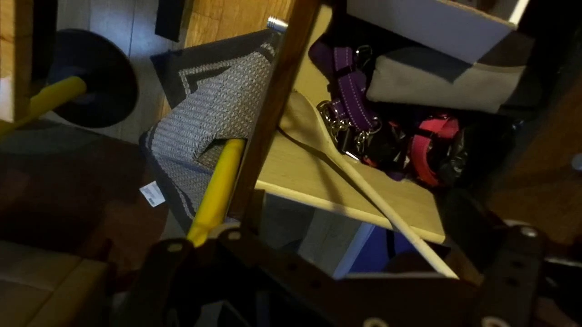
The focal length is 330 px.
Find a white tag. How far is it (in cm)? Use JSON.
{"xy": [153, 195], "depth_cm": 141.8}
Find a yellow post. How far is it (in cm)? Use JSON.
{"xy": [57, 95], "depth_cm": 102.8}
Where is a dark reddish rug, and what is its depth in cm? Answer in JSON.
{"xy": [78, 177], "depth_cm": 139.5}
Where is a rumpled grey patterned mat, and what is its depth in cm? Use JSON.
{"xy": [218, 95], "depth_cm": 108.3}
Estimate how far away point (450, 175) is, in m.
0.404
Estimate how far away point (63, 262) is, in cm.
136.6
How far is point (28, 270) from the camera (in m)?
1.288
